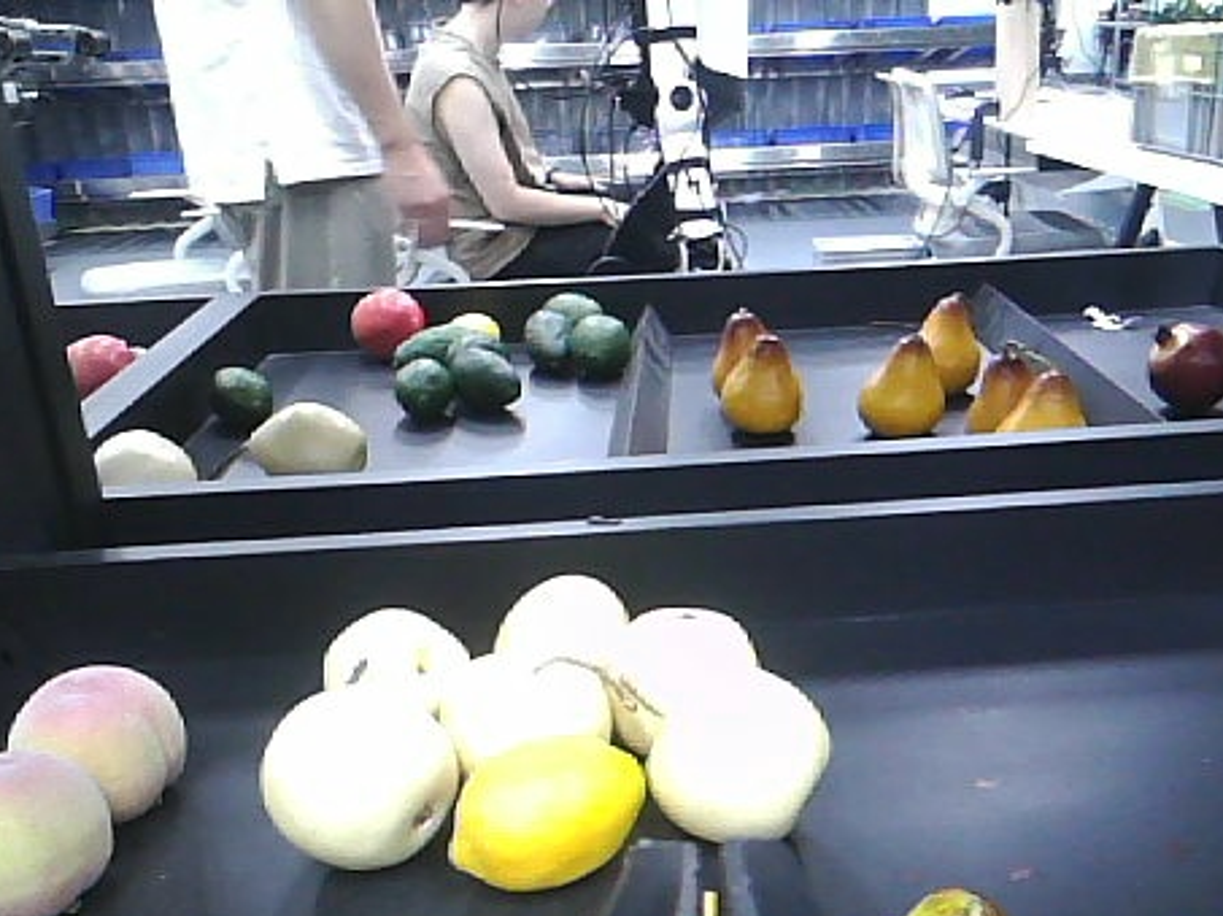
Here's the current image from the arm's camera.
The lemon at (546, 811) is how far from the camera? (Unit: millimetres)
about 578 millimetres
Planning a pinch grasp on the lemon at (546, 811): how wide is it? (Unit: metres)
about 0.081 metres
